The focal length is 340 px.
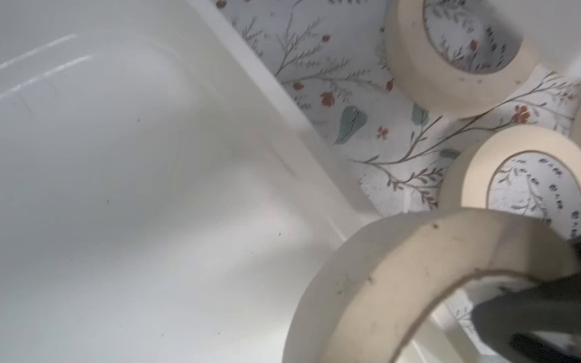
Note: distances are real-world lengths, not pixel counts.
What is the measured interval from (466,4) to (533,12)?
255mm

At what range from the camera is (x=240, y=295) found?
23.6cm

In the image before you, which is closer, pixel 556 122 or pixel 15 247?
pixel 15 247

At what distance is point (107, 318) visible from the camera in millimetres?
232

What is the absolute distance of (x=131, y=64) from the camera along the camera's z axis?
260 mm

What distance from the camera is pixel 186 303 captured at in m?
0.234

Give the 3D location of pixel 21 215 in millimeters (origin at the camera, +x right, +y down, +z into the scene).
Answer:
(-173, 22, 241)

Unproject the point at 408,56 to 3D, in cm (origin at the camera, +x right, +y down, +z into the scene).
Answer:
(8.6, -8.3, 24.1)

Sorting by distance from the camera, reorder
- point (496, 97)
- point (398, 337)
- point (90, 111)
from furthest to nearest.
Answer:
point (90, 111) → point (496, 97) → point (398, 337)

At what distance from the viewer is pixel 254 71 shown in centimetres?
17.4

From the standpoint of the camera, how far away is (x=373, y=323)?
7.5cm

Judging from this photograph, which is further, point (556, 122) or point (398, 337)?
point (556, 122)

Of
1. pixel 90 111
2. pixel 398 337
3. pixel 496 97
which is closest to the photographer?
pixel 398 337

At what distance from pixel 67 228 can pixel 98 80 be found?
0.097 metres

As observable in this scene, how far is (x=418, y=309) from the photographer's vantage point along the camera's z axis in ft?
0.255

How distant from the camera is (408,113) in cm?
26.7

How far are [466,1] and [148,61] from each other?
0.256 meters

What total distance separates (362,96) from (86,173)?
0.666 ft

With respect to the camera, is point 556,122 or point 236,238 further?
point 556,122

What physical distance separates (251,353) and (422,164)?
0.597ft

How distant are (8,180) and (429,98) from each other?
294 millimetres

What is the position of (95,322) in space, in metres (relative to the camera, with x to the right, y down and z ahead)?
(-0.125, 0.087, 0.231)

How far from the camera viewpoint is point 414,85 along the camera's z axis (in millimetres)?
253
